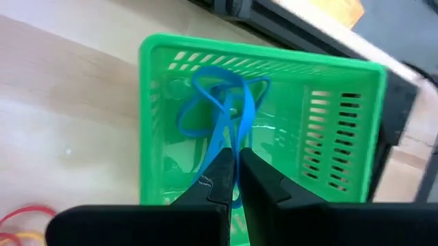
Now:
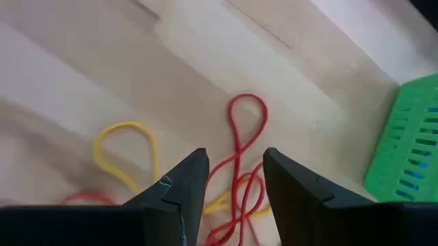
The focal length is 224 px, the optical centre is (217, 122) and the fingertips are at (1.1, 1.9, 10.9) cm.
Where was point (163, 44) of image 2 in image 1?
out of view
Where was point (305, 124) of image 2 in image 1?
[53, 155]
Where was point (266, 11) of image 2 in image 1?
out of view
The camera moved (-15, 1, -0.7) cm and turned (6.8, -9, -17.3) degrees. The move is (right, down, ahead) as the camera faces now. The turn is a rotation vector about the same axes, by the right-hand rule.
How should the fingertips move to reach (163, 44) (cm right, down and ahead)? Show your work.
In image 1: out of view, so can't triangulate
Depth by eye ≈ 14.2 cm
Right of the camera = (x - centre x) · depth / focal length = (163 - 217) · 14.2 / 224 = -3.4 cm
Down from the camera = (y - centre y) · depth / focal length = (44 - 122) · 14.2 / 224 = -4.9 cm
Offset = (right, down, depth) - fingertips = (-3.4, -4.9, 14.2) - (1.1, 1.9, 10.9) = (-4.5, -6.8, 3.3) cm
Between the fingers? no
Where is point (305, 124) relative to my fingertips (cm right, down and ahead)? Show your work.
In image 1: (53, 155)
Lens distortion: small
Corrected for the turn = (53, 155) rotated by (-6.8, 9, 17.3) degrees = (94, 136)
Parallax in x = 94 - 305 = -211 px
Pixels from centre = 94 - 217 = -123 px
Depth = (focal length · move right - pixels from centre · move ahead) / parallax = (224 · (-15) - (-123) · (-0.7)) / (-211) = (-3360 - 86.1) / (-211) = -3446.1 / (-211) = 16.3 cm
Right of the camera = (x - centre x) · depth / focal length = (305 - 217) · 16.3 / 224 = 6.4 cm
Down from the camera = (y - centre y) · depth / focal length = (124 - 122) · 16.3 / 224 = 0.1 cm
Offset = (right, down, depth) - fingertips = (6.4, 0.1, 16.3) - (1.1, 1.9, 10.9) = (5.3, -1.8, 5.4) cm
Between the fingers? no
